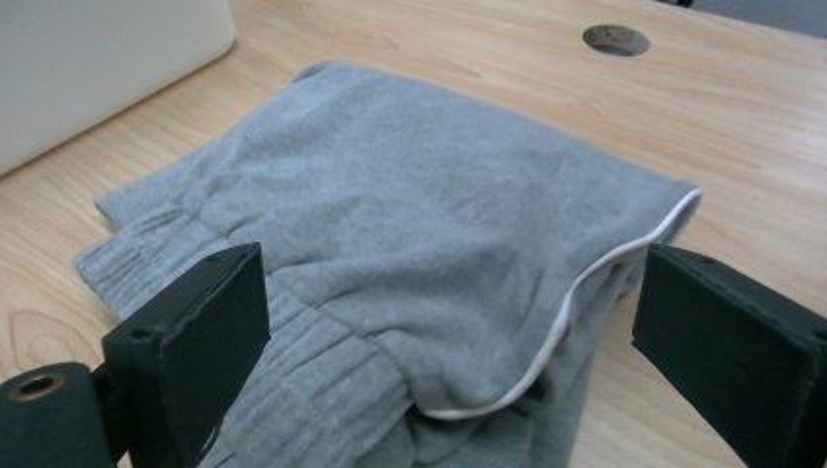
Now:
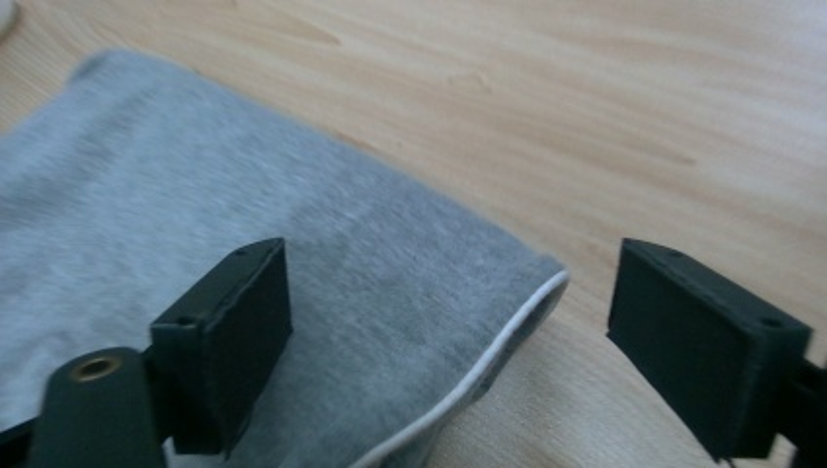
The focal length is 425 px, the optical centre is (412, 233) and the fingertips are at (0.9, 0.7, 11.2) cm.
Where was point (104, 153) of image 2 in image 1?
[348, 115]
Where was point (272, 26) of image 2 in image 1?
[427, 63]
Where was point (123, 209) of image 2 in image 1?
[369, 148]
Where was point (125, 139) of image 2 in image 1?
[362, 108]
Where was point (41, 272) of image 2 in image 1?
[317, 180]
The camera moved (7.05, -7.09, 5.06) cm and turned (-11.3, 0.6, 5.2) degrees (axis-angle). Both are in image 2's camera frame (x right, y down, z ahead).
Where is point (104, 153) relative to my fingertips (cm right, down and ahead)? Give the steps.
Same point in image 1: (348, 115)
Lens distortion: small
Corrected for the turn = (348, 115) rotated by (11.3, -0.6, -5.2) degrees = (323, 25)
Shift in x = 323 − 104 = 219 px
Pixels from centre = 323 − 412 = -89 px
Depth = (focal length × move right − pixels from centre × move ahead) / shift = (425 × 7.05 − (-89) × 5.06) / 219 = (2996.25 − (-450.34)) / 219 = 3446.59 / 219 = 15.7 cm
Right of the camera ≈ -11.5 cm
Down from the camera ≈ -3.0 cm
From the fingertips = (right, down, depth) − fingertips = (-11.5, -3.0, 15.7) − (0.9, 0.7, 11.2) = (-12.4, -3.7, 4.5) cm
Between the fingers? no
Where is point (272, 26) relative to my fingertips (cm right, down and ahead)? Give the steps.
Same point in image 1: (427, 63)
Lens distortion: small
Corrected for the turn = (427, 63) rotated by (11.3, -0.6, -5.2) degrees = (403, -44)
Shift in x = 403 − 272 = 131 px
Pixels from centre = 403 − 412 = -9 px
Depth = (focal length × move right − pixels from centre × move ahead) / shift = (425 × 7.05 − (-9) × 5.06) / 131 = (2996.25 − (-45.54)) / 131 = 3041.79 / 131 = 23.2 cm
Right of the camera ≈ -7.8 cm
Down from the camera ≈ -11.5 cm
From the fingertips = (right, down, depth) − fingertips = (-7.8, -11.5, 23.2) − (0.9, 0.7, 11.2) = (-8.7, -12.2, 12.0) cm
Between the fingers? no
